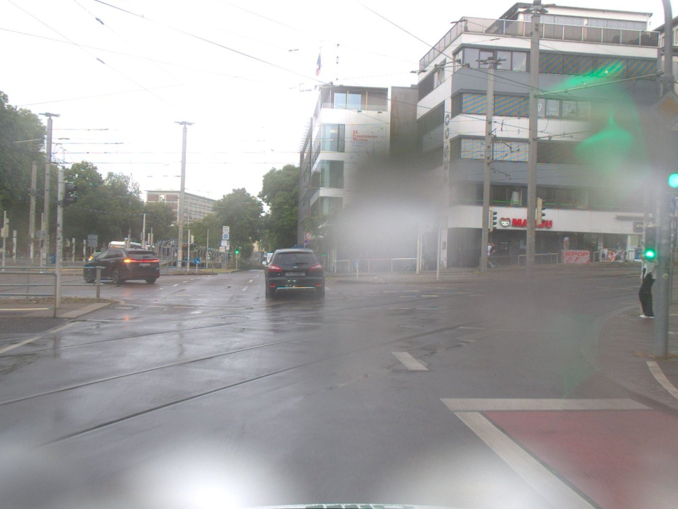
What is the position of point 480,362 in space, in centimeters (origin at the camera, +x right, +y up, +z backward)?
(199, -145, -967)

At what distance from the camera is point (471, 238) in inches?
2406

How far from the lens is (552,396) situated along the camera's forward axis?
25.0ft

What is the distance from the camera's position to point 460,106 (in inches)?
1934

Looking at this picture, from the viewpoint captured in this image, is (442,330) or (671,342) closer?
(671,342)

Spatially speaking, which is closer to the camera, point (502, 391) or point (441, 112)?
point (502, 391)

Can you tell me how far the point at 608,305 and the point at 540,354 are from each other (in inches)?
345

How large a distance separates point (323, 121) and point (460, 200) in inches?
676

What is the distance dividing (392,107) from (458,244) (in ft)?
44.0

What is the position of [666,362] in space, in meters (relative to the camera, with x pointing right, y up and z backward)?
(4.42, -1.39, -9.35)

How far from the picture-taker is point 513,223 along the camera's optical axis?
49524 mm

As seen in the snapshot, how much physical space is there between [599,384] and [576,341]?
4.04 meters

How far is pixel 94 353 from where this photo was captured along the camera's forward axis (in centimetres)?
1014

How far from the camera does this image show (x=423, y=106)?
58.8 meters

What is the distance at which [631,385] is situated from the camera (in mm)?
7941

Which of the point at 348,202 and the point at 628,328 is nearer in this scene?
the point at 628,328

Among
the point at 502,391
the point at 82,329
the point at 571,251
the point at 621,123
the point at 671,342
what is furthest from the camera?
the point at 621,123

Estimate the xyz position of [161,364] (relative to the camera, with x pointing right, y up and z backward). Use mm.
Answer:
(-2358, -1393, -9035)

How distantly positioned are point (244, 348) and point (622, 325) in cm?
783

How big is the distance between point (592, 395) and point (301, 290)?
41.5 ft

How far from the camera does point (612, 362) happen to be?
9.27 meters

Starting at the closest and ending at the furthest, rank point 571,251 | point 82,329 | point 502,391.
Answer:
1. point 502,391
2. point 82,329
3. point 571,251

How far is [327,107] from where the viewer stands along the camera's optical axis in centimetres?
6072
